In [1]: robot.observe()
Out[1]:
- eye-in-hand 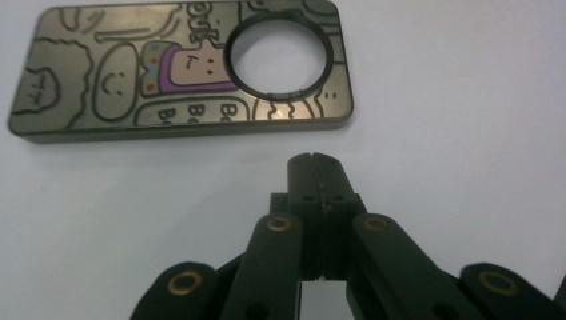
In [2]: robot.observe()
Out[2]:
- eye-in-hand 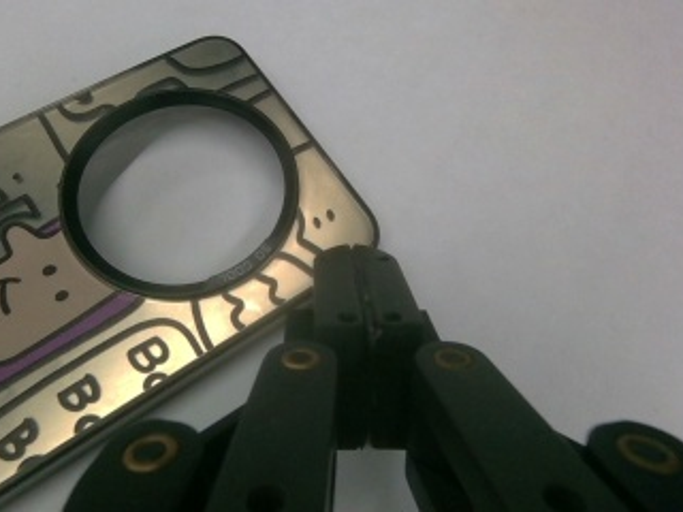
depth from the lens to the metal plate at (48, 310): 10 centimeters.
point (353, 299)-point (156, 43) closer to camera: Point (353, 299).
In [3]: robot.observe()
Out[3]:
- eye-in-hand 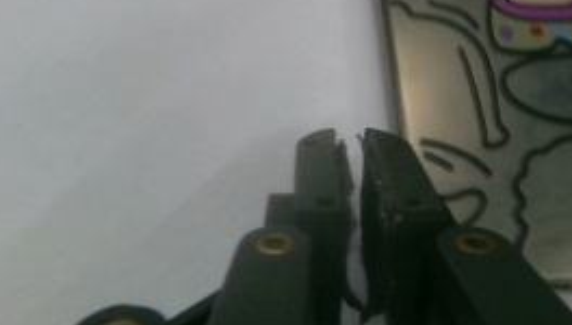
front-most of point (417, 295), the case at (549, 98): Point (417, 295).
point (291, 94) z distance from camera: 13 centimeters.
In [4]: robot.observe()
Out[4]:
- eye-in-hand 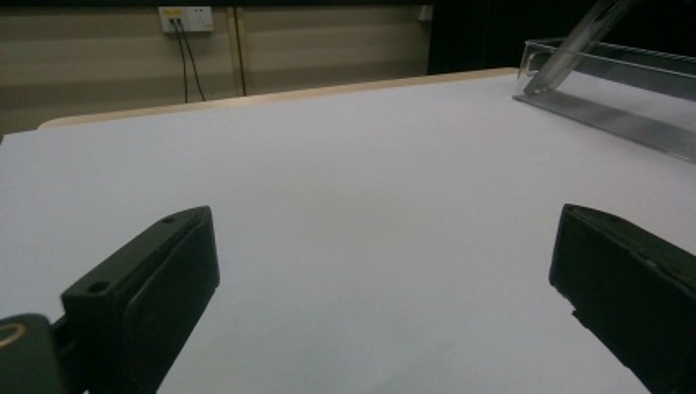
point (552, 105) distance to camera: 44 centimeters.
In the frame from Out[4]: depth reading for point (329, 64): 165 centimeters.
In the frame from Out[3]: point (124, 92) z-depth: 13 centimeters.
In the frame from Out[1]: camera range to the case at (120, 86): 14 centimeters.
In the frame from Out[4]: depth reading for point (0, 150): 31 centimeters.
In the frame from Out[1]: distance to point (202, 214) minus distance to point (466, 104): -2 centimeters.
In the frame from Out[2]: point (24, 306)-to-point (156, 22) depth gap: 4 centimeters.
